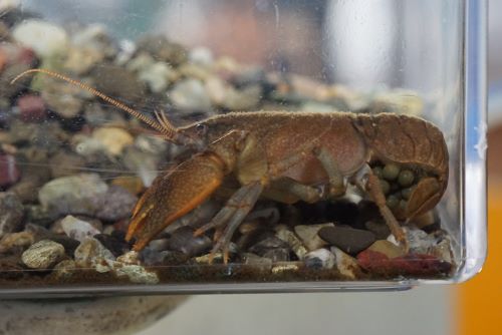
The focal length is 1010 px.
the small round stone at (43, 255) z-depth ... 22.9 centimetres
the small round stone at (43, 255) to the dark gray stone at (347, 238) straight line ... 7.1 centimetres
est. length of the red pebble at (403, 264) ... 2.2 centimetres
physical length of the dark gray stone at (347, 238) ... 1.3 centimetres
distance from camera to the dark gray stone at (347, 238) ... 23.8 centimetres
